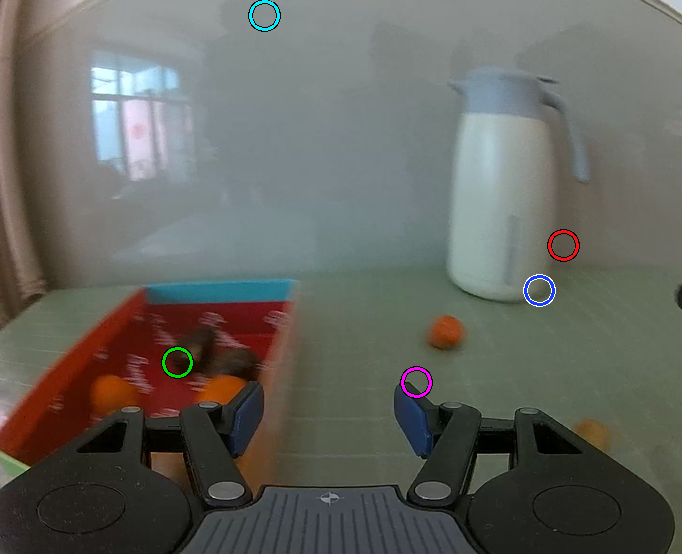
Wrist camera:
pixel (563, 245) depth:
47cm
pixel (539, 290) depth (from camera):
37cm
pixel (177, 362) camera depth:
27cm
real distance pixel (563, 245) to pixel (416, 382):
38cm
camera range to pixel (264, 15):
39cm
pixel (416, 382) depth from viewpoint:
26cm
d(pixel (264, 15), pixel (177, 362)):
46cm
